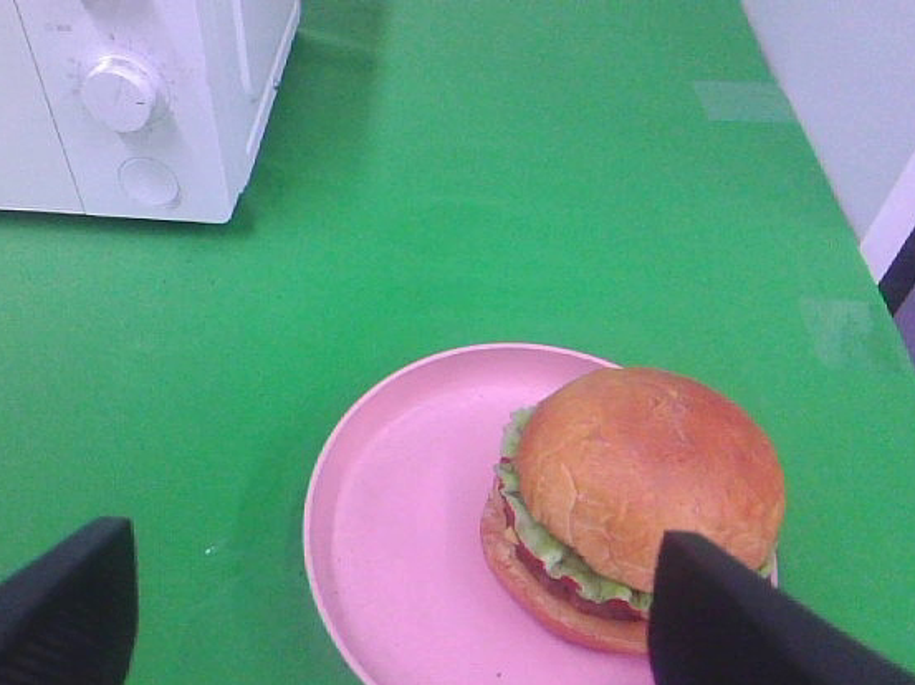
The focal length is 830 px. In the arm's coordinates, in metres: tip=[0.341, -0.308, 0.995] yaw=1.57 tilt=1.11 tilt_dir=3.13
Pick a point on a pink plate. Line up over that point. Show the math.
Pink plate: pixel (421, 619)
Where the gripper would land: below the picture
Offset right in the picture ≈ 0.019 m
Offset up in the picture ≈ 0.110 m
Picture right, in the arm's axes = (cos(yaw), sin(yaw)) = (cos(1.57), sin(1.57)) = (0.001, 1.000)
Picture up, in the arm's axes = (-sin(yaw), cos(yaw)) = (-1.000, 0.001)
Move = offset right × picture right + offset up × picture up = 0.019 × (0.001, 1.000) + 0.110 × (-1.000, 0.001) = (-0.110, 0.019) m
Goal = tip + move = (0.341, -0.308) + (-0.110, 0.019) = (0.231, -0.289) m
Distance to move = √((-0.110)² + 0.019²) = 0.112 m
Lined up before moving (within 0.02 m)? 0.112 ≥ 0.02, so no
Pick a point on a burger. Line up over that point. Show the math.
Burger: pixel (632, 454)
Where the gripper would land: below the picture
Offset right in the picture ≈ 0.096 m
Offset up in the picture ≈ 0.133 m
Picture right, in the arm's axes = (cos(yaw), sin(yaw)) = (cos(1.57), sin(1.57)) = (0.001, 1.000)
Picture up, in the arm's axes = (-sin(yaw), cos(yaw)) = (-1.000, 0.001)
Move = offset right × picture right + offset up × picture up = 0.096 × (0.001, 1.000) + 0.133 × (-1.000, 0.001) = (-0.133, 0.096) m
Goal = tip + move = (0.341, -0.308) + (-0.133, 0.096) = (0.208, -0.212) m
Distance to move = √((-0.133)² + 0.096²) = 0.164 m
Lined up before moving (within 0.02 m)? 0.164 ≥ 0.02, so no
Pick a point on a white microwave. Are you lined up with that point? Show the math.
White microwave: pixel (123, 108)
Where the gripper would land: below the picture
Offset right in the picture ≈ -0.139 m
Offset up in the picture ≈ 0.344 m
Picture right, in the arm's axes = (cos(yaw), sin(yaw)) = (cos(1.57), sin(1.57)) = (0.001, 1.000)
Picture up, in the arm's axes = (-sin(yaw), cos(yaw)) = (-1.000, 0.001)
Move = offset right × picture right + offset up × picture up = -0.139 × (0.001, 1.000) + 0.344 × (-1.000, 0.001) = (-0.344, -0.139) m
Goal = tip + move = (0.341, -0.308) + (-0.344, -0.139) = (-0.003, -0.447) m
Distance to move = √((-0.344)² + (-0.139)²) = 0.371 m
Lined up (within 0.02 m)? 0.371 ≥ 0.02, so no
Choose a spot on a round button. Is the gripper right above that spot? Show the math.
Round button: pixel (148, 181)
Where the gripper would land: below the picture
Offset right in the picture ≈ -0.140 m
Offset up in the picture ≈ 0.360 m
Picture right, in the arm's axes = (cos(yaw), sin(yaw)) = (cos(1.57), sin(1.57)) = (0.001, 1.000)
Picture up, in the arm's axes = (-sin(yaw), cos(yaw)) = (-1.000, 0.001)
Move = offset right × picture right + offset up × picture up = -0.140 × (0.001, 1.000) + 0.360 × (-1.000, 0.001) = (-0.360, -0.140) m
Goal = tip + move = (0.341, -0.308) + (-0.360, -0.140) = (-0.019, -0.448) m
Distance to move = √((-0.360)² + (-0.140)²) = 0.386 m
Lined up (within 0.02 m)? 0.386 ≥ 0.02, so no
